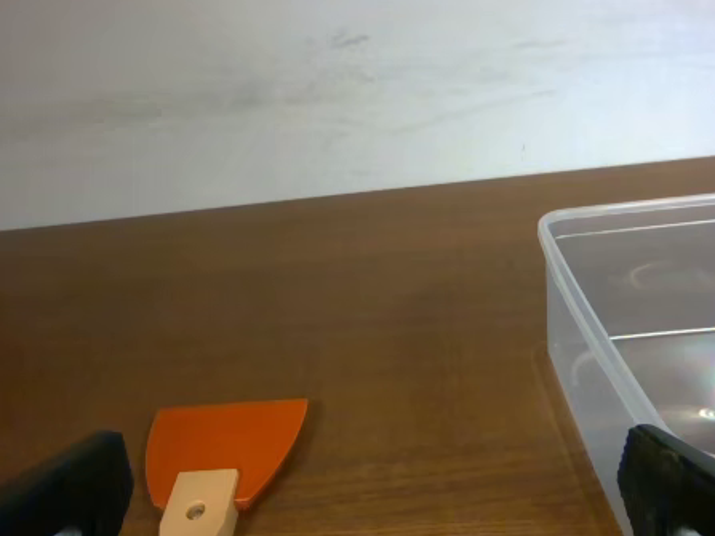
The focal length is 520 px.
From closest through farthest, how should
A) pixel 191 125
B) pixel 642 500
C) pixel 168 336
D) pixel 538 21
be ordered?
pixel 642 500, pixel 168 336, pixel 538 21, pixel 191 125

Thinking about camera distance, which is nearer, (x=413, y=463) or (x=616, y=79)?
(x=413, y=463)

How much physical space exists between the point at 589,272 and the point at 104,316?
399 millimetres

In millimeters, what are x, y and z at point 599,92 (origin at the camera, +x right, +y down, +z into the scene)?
(265, -193, 556)

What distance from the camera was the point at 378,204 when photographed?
592 millimetres

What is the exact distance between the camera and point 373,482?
28.2 centimetres

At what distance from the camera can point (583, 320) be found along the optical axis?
8.84 inches

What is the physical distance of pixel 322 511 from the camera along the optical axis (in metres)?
0.271

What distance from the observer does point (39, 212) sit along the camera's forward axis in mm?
650

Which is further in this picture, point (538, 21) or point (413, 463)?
point (538, 21)

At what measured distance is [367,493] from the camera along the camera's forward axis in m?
0.277

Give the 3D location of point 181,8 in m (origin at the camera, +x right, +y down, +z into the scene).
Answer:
(-0.177, -0.262, 0.532)

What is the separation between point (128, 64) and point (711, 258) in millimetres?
566

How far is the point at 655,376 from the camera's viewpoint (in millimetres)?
316

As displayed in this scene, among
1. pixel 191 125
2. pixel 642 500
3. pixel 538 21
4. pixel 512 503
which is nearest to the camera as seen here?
pixel 642 500

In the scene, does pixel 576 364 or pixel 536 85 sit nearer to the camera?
pixel 576 364

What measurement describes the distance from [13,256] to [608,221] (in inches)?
24.26

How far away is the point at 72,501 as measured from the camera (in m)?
0.080

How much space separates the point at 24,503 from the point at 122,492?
2.7 centimetres

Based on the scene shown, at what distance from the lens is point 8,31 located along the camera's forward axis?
0.551 m

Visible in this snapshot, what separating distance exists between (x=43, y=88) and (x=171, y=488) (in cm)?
49.5

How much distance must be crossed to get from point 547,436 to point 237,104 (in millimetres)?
463

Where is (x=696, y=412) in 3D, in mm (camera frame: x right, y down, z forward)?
(196, 83, 288)
